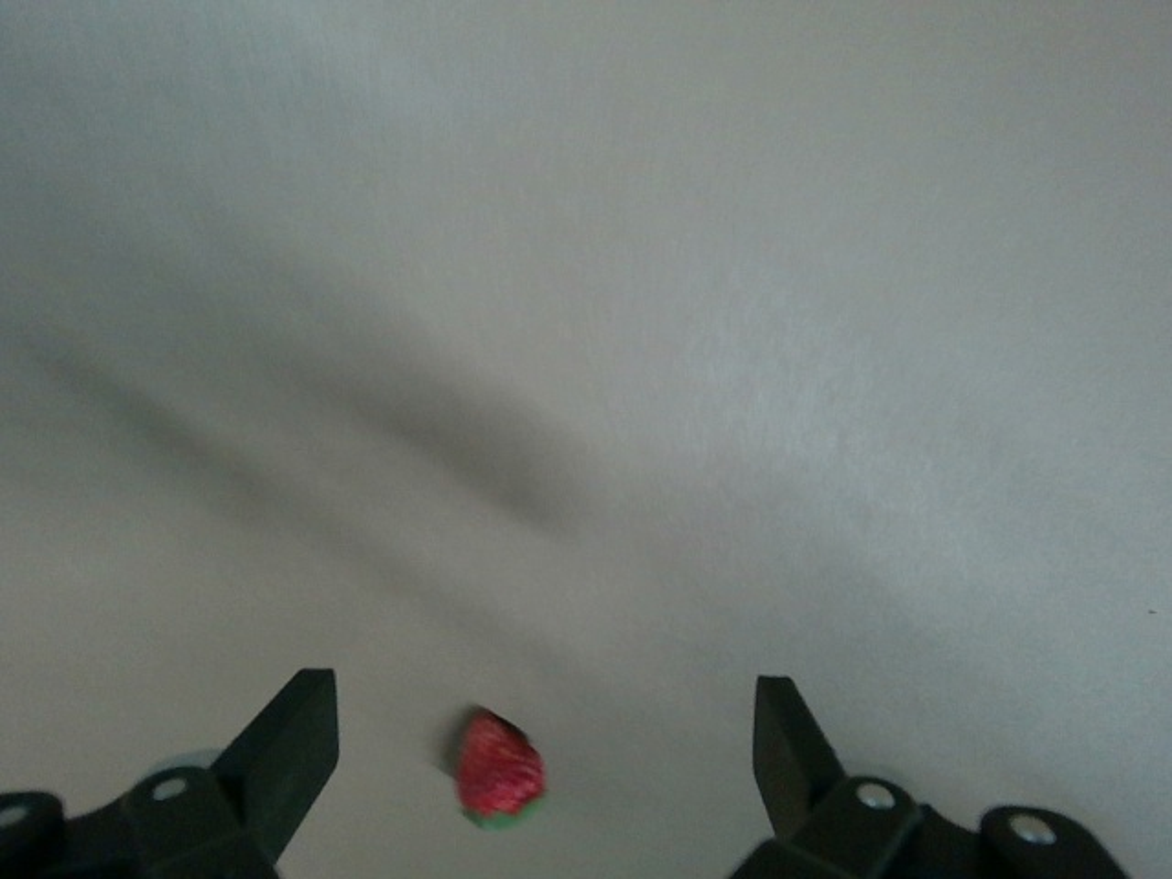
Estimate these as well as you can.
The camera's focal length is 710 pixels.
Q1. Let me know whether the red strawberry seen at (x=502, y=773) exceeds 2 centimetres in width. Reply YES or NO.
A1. YES

